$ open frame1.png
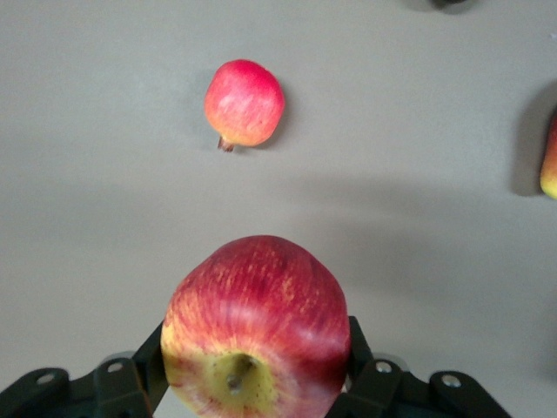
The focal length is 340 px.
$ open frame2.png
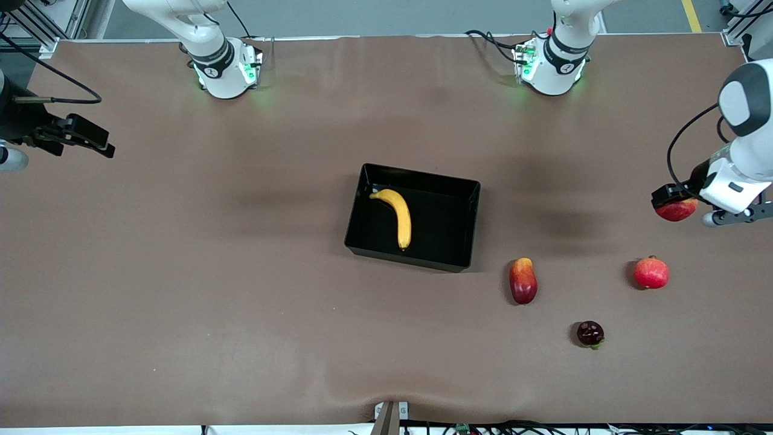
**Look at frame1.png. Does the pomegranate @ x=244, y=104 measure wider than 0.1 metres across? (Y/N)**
N

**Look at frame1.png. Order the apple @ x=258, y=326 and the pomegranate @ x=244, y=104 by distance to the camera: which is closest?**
The apple

